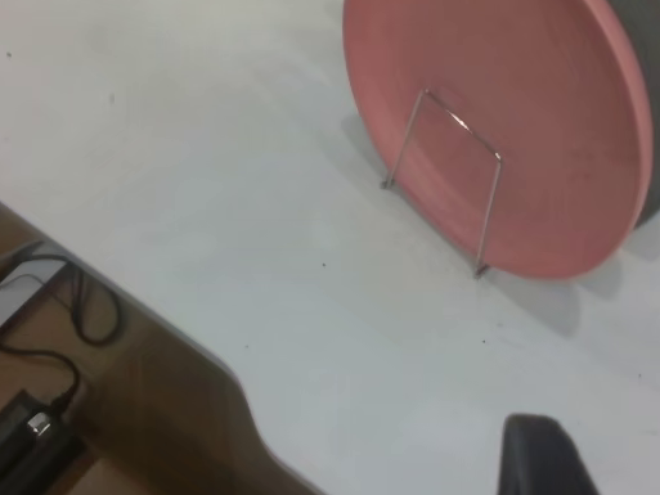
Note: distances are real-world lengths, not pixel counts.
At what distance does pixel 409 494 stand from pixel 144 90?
313 mm

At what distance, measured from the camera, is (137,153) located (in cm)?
50.4

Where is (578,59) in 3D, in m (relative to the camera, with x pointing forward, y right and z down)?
(0.335, 0.103, -0.078)

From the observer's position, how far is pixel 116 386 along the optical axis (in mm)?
1300

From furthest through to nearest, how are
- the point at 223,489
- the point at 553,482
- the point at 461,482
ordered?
the point at 223,489 > the point at 461,482 > the point at 553,482

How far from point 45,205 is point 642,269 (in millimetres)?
364

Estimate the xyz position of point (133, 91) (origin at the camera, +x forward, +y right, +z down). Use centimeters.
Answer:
(52.9, -13.2, -10.4)

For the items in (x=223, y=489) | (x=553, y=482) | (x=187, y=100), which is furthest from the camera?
(x=223, y=489)

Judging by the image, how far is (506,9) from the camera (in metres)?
0.35

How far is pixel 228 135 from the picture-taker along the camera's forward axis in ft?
1.69

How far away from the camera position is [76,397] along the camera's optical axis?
129.1cm

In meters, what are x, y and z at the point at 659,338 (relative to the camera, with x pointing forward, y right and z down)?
(0.453, 0.188, 0.052)

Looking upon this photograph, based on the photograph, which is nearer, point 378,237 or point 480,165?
point 480,165

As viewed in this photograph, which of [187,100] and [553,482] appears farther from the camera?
[187,100]

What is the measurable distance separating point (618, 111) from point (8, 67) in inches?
15.73

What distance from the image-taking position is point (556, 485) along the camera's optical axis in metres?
0.10

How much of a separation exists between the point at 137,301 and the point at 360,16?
20.4cm

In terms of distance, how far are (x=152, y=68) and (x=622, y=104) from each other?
32.7cm

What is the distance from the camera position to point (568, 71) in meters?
0.34

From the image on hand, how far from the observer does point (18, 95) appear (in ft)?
1.72

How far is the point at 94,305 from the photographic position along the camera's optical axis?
53.67 inches

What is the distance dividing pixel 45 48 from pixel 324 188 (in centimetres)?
22.2
